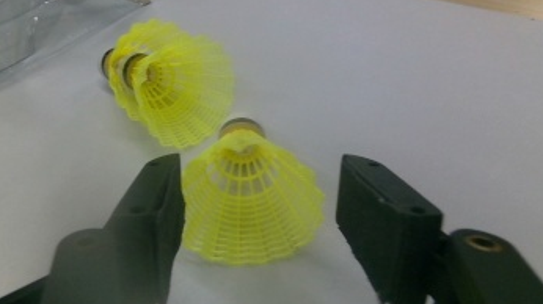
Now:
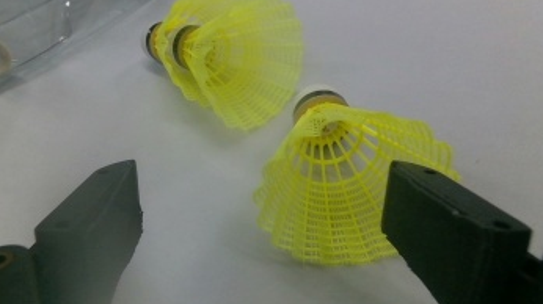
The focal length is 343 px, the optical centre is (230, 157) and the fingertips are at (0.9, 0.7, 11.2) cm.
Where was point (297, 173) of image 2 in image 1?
[215, 186]
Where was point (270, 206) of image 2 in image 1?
[186, 214]
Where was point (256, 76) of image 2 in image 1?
[195, 100]
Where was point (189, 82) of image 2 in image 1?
[135, 103]
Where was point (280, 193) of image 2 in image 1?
[195, 204]
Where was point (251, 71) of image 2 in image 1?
[191, 96]
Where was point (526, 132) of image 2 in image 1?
[408, 158]
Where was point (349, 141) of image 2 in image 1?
[262, 162]
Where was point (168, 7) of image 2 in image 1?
[121, 35]
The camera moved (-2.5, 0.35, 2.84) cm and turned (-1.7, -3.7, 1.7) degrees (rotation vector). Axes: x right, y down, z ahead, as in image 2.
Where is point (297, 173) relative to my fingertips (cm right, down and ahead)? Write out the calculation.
In image 1: (215, 186)
Lens distortion: small
With the camera's turn undone = (215, 186) rotated by (1.7, 3.7, -1.7) degrees = (238, 176)
Shift in x = 238 - 297 = -59 px
Pixels from centre = 238 - 230 = 8 px
Depth = (focal length * move right - pixels from centre * move ahead) / shift = (343 * (-2.5) - 8 * 2.84) / (-59) = (-857.5 - 22.72) / (-59) = -880.22 / (-59) = 14.9 cm
Right of the camera = (x - centre x) * depth / focal length = (297 - 230) * 14.9 / 343 = 2.9 cm
Down from the camera = (y - centre y) * depth / focal length = (173 - 157) * 14.9 / 343 = 0.7 cm
From the fingertips = (right, down, depth) - fingertips = (2.9, 0.7, 14.9) - (0.9, 0.7, 11.2) = (2.0, 0.0, 3.7) cm
Between the fingers? no
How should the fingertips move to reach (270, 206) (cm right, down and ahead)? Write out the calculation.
In image 1: (186, 214)
Lens distortion: small
With the camera's turn undone = (186, 214) rotated by (1.7, 3.7, -1.7) degrees = (210, 204)
Shift in x = 210 - 270 = -60 px
Pixels from centre = 210 - 230 = -20 px
Depth = (focal length * move right - pixels from centre * move ahead) / shift = (343 * (-2.5) - (-20) * 2.84) / (-60) = (-857.5 - (-56.8)) / (-60) = -800.7 / (-60) = 13.3 cm
Right of the camera = (x - centre x) * depth / focal length = (270 - 230) * 13.3 / 343 = 1.6 cm
Down from the camera = (y - centre y) * depth / focal length = (206 - 157) * 13.3 / 343 = 1.9 cm
From the fingertips = (right, down, depth) - fingertips = (1.6, 1.9, 13.3) - (0.9, 0.7, 11.2) = (0.7, 1.2, 2.1) cm
Between the fingers? no
